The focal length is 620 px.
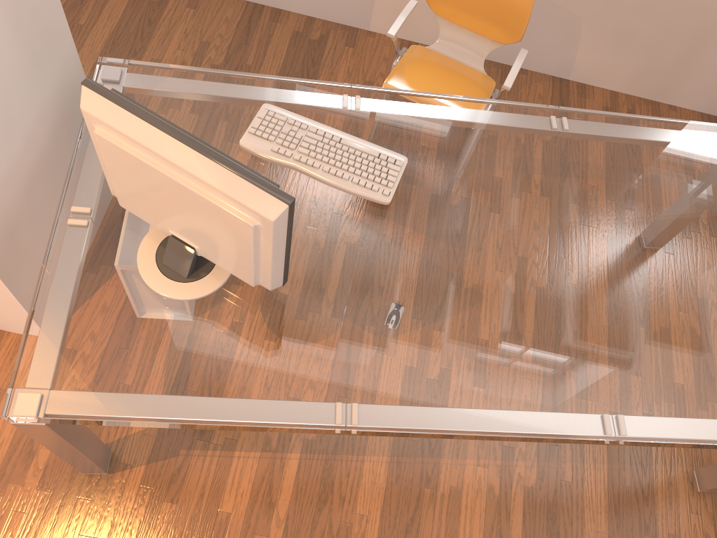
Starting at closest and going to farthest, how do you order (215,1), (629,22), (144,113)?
(144,113) < (629,22) < (215,1)

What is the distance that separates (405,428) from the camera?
1484mm

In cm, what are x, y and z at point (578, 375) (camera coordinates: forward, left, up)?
(161, -57, -28)

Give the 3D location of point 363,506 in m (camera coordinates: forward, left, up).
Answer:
(2.10, -0.02, -0.80)

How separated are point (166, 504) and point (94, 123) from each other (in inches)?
50.3

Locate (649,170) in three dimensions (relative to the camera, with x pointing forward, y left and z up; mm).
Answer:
(1979, -925, 315)

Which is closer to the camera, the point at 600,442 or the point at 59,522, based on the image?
the point at 600,442

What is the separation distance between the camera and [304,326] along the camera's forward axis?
157cm

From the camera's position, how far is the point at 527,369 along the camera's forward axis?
1601 millimetres

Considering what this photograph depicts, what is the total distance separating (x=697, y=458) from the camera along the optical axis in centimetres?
235

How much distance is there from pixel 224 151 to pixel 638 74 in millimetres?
2304

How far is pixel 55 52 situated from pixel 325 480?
1.58 metres

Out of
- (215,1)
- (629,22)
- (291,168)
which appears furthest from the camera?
(215,1)

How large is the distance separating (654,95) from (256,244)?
2668mm

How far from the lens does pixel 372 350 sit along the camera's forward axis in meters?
1.56

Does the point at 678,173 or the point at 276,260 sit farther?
the point at 678,173

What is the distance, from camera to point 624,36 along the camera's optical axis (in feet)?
9.60

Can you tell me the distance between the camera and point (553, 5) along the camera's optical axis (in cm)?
286

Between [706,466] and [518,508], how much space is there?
2.54ft

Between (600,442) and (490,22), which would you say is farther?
(490,22)

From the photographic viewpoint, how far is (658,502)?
225 centimetres

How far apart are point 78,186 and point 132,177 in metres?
0.34

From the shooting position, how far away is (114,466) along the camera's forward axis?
205 cm
